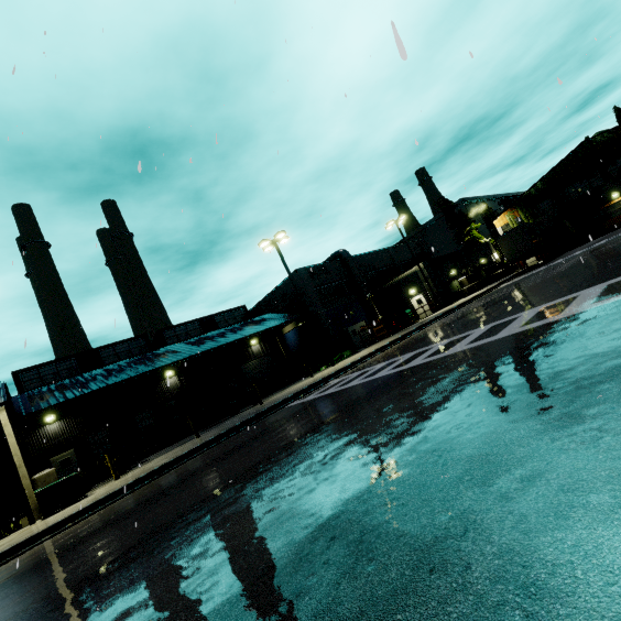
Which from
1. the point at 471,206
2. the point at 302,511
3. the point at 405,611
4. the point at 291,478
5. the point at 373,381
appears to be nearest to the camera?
the point at 405,611

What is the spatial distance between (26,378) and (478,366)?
35360 millimetres

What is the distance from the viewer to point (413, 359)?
11.0m

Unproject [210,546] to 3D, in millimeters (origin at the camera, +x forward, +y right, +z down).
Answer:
(3817, -1090, 2591)

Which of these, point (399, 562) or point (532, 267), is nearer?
point (399, 562)

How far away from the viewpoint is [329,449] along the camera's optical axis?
5.39 meters

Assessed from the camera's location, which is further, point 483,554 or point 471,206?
point 471,206

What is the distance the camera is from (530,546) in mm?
1838

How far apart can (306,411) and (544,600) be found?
949cm

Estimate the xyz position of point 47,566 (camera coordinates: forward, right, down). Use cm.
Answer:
(649, -490, 479)

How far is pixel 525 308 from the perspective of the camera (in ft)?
34.2

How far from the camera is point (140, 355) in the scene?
34.5 m

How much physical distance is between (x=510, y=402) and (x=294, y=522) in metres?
2.64

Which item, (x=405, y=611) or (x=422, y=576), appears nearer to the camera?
(x=405, y=611)

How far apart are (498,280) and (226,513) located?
140 feet

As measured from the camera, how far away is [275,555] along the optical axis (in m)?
2.97

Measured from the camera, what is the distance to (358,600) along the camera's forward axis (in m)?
2.02

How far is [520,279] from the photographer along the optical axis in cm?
2776

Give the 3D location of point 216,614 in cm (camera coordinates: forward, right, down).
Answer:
(253, -68, 221)

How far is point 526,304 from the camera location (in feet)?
37.0

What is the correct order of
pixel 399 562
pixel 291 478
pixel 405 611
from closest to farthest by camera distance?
pixel 405 611, pixel 399 562, pixel 291 478

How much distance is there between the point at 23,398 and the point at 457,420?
3078 centimetres

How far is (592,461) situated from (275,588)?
2.32 m
